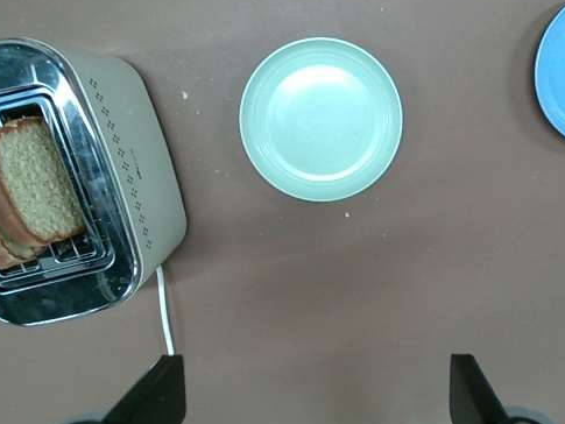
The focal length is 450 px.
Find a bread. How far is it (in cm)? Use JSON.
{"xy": [0, 252], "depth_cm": 35.9}
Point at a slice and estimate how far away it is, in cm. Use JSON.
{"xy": [23, 183], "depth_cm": 35.9}
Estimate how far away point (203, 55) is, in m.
0.546
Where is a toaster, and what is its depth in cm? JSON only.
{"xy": [91, 98], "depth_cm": 39.2}
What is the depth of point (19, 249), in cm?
37.5
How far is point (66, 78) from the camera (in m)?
0.373
